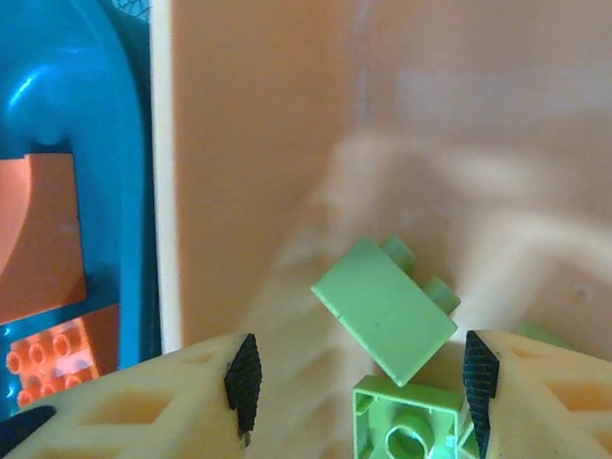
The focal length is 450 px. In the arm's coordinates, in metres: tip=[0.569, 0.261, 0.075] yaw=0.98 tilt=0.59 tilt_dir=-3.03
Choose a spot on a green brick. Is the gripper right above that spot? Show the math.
Green brick: pixel (406, 430)
Spot straight below the gripper: (380, 337)
Gap right in the picture ≈ -0.003 m
Gap up in the picture ≈ -0.037 m
Picture right, in the arm's axes = (cos(yaw), sin(yaw)) = (cos(0.98), sin(0.98)) = (0.557, 0.830)
Picture up, in the arm's axes = (-sin(yaw), cos(yaw)) = (-0.830, 0.557)
Move = gap right · picture right + gap up · picture up = -0.003 · (0.557, 0.830) + (-0.037) · (-0.830, 0.557) = (0.029, -0.023) m
New position = tip + move = (0.569, 0.261) + (0.029, -0.023) = (0.598, 0.238) m
Distance to move = √(0.029² + (-0.023)²) = 0.037 m
Lined up (within 0.02 m)? 0.037 ≥ 0.02, so no
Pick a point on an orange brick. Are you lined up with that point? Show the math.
Orange brick: pixel (29, 252)
Spot straight below the gripper: (380, 337)
Gap right in the picture ≈ -0.150 m
Gap up in the picture ≈ 0.010 m
Picture right, in the arm's axes = (cos(yaw), sin(yaw)) = (cos(0.98), sin(0.98)) = (0.557, 0.830)
Picture up, in the arm's axes = (-sin(yaw), cos(yaw)) = (-0.830, 0.557)
Move = gap right · picture right + gap up · picture up = -0.150 · (0.557, 0.830) + 0.010 · (-0.830, 0.557) = (-0.092, -0.119) m
New position = tip + move = (0.569, 0.261) + (-0.092, -0.119) = (0.477, 0.142) m
Distance to move = √((-0.092)² + (-0.119)²) = 0.150 m
Lined up (within 0.02 m)? 0.150 ≥ 0.02, so no
